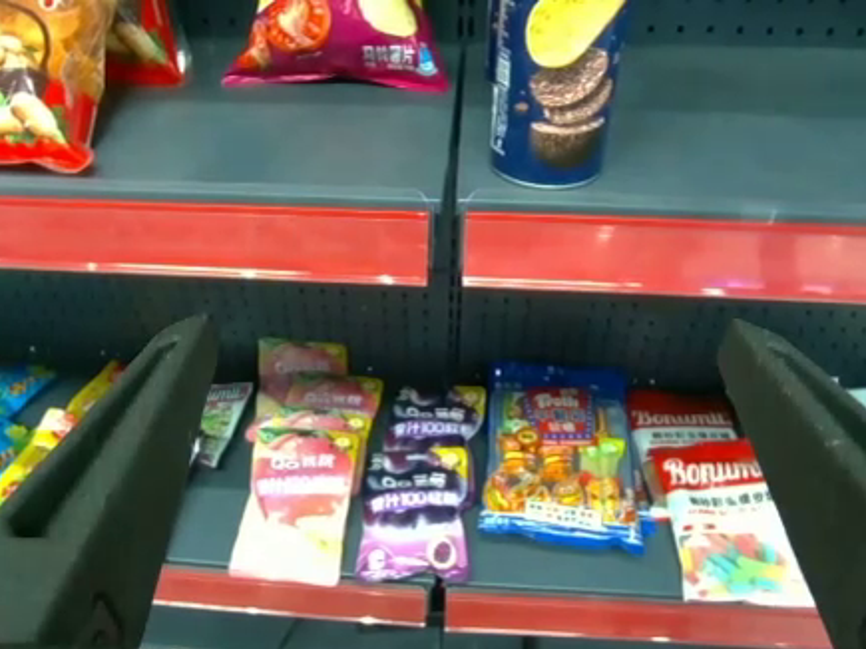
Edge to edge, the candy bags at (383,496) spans 11.7 cm.
